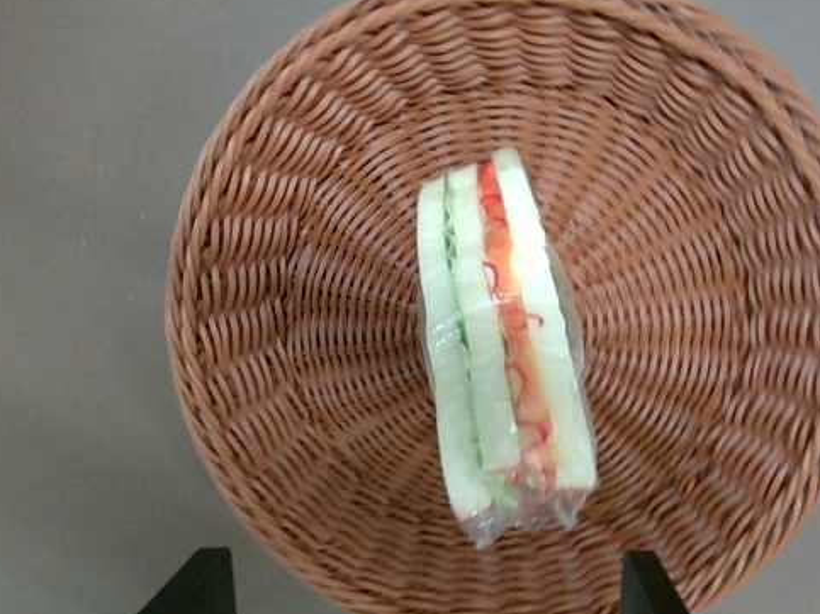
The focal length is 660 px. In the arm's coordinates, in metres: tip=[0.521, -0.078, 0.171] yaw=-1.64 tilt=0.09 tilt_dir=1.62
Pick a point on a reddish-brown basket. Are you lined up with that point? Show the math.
Reddish-brown basket: at (702, 209)
Where the gripper would land: (454, 491)
Gap right in the picture ≈ 0.100 m
Gap up in the picture ≈ 0.089 m
Picture right, in the arm's axes = (cos(yaw), sin(yaw)) = (cos(-1.64), sin(-1.64)) = (-0.069, -0.998)
Picture up, in the arm's axes = (-sin(yaw), cos(yaw)) = (0.998, -0.069)
Move = gap right * picture right + gap up * picture up = 0.100 * (-0.069, -0.998) + 0.089 * (0.998, -0.069) = (0.082, -0.106) m
Goal = tip + move = (0.521, -0.078) + (0.082, -0.106) = (0.603, -0.184) m
Distance to move = sqrt(0.082^2 + (-0.106)^2) = 0.134 m
Lined up (within 0.02 m)? 0.134 >= 0.02, so no
